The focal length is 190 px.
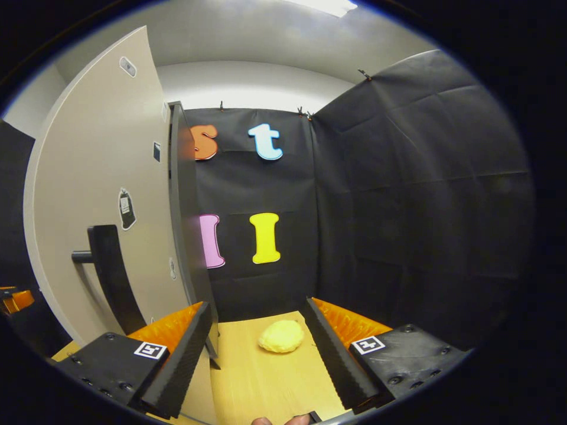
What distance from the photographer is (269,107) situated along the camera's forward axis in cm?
97.7

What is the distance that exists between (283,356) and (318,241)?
25.88 inches

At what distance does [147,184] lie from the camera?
21.4 cm

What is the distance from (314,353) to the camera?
1.404 feet

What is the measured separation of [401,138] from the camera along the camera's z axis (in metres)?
0.507

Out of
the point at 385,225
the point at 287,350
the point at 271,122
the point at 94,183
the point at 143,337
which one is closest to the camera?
the point at 143,337

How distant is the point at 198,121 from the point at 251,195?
1.698 ft

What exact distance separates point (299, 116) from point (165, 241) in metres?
1.067

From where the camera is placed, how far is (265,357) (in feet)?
1.458

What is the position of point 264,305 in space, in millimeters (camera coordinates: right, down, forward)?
(-84, 547, 872)

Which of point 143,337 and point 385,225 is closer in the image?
point 143,337

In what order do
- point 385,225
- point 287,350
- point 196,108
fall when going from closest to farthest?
point 287,350
point 385,225
point 196,108

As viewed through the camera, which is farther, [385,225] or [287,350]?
[385,225]

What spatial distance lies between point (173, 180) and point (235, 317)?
0.856 meters

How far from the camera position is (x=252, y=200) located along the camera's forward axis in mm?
873

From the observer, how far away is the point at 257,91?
0.968m

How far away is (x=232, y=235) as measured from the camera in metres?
0.835

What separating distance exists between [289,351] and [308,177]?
881mm

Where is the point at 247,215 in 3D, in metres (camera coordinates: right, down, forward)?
(-0.167, 0.017, 0.863)

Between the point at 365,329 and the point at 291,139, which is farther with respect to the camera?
the point at 291,139

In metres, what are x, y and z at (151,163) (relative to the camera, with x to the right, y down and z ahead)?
(-0.199, -0.089, 0.230)

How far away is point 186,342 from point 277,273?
2.867ft

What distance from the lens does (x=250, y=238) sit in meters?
0.863
